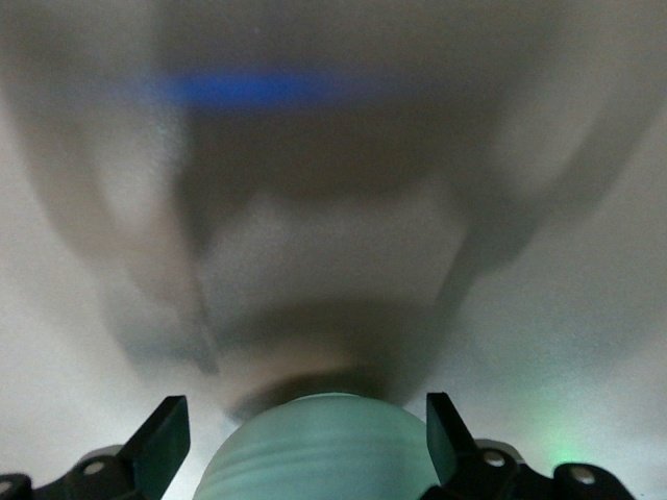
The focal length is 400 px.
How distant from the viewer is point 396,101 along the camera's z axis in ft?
0.319

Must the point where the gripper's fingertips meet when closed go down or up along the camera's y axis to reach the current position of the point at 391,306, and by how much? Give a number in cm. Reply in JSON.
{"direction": "up", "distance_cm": 3.8}

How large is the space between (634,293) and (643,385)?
0.343 feet

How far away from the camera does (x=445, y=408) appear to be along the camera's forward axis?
13.3cm

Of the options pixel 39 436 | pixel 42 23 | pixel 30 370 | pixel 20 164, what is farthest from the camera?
pixel 39 436

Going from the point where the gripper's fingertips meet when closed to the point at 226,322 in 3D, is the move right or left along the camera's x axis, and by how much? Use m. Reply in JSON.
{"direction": "left", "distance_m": 0.032}

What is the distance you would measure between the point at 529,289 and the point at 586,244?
0.087 feet

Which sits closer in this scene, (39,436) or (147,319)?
(147,319)

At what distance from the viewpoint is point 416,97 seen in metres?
0.097

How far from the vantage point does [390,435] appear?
15.6 centimetres

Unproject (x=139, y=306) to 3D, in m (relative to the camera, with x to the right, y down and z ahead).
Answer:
(-0.072, 0.020, 0.146)

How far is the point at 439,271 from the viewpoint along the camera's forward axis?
0.145 metres

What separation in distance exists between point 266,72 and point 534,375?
0.650 ft

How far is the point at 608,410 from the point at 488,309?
160 millimetres

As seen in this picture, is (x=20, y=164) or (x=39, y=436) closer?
(x=20, y=164)

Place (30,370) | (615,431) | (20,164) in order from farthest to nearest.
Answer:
(615,431) → (30,370) → (20,164)

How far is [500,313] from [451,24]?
0.117 m

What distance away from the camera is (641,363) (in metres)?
0.209

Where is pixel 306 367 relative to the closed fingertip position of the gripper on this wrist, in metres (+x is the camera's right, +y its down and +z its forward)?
(-0.003, -0.007, 0.021)

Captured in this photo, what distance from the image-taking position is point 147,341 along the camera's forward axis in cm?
16.1

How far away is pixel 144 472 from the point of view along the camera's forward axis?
0.375 ft

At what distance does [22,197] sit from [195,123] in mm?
55

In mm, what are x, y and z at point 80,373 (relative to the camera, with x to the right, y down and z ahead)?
(-111, 53, 174)

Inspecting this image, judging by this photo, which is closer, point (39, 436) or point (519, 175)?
point (519, 175)

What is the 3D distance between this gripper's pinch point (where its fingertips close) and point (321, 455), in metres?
0.025

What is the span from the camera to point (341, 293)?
149 mm

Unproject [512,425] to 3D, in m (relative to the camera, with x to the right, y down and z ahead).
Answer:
(0.112, 0.111, 0.255)
